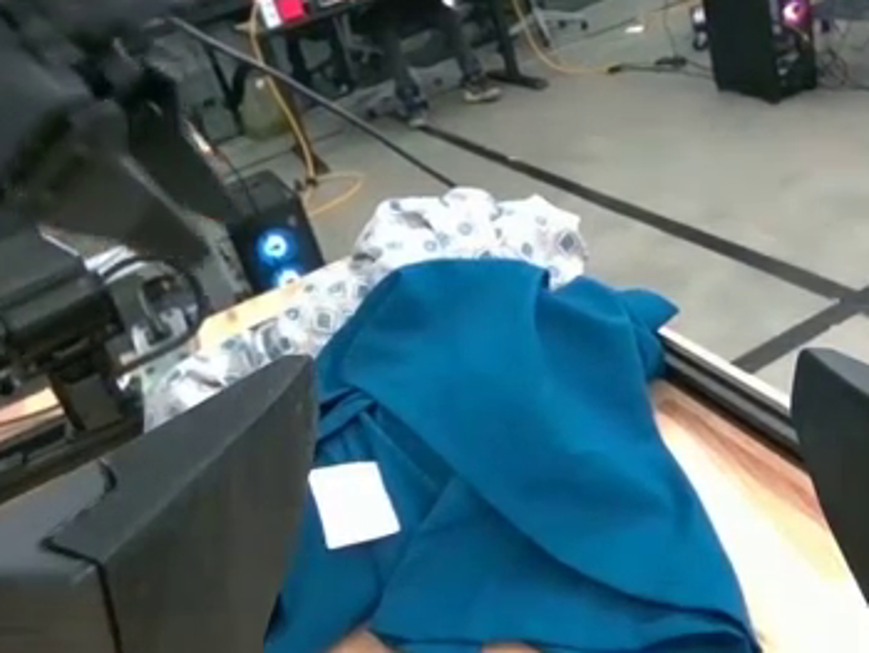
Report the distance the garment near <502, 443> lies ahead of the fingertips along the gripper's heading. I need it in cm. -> Approx. 29.6cm.
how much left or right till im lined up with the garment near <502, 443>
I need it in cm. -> Left 0.8cm.
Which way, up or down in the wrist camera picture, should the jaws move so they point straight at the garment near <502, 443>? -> Down.
